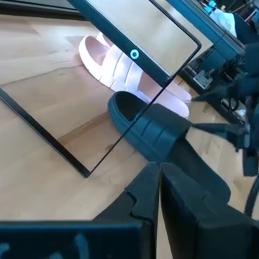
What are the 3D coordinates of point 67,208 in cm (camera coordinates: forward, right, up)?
(22.3, -5.8, -7.5)

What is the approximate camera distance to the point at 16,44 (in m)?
0.361

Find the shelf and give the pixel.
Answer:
(143, 32)

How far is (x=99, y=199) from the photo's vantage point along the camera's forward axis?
0.250 meters

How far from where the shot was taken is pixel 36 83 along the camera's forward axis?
1.078 ft

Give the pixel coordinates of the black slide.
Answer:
(153, 129)

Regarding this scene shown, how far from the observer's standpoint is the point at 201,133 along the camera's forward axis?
498mm

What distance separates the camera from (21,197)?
0.206 m

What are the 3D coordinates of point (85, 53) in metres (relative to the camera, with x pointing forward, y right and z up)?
(0.426, -0.080, 0.137)

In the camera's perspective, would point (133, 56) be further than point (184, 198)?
Yes

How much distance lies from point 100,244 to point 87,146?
26.9 centimetres

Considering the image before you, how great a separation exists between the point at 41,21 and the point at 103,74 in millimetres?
164

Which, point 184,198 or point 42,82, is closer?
point 184,198

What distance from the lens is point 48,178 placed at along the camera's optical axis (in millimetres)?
235

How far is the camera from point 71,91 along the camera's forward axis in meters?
0.359

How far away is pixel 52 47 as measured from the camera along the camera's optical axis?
0.408m

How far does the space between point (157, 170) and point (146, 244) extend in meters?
0.061

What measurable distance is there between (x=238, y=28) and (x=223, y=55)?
1.393 feet

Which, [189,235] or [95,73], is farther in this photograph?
[95,73]
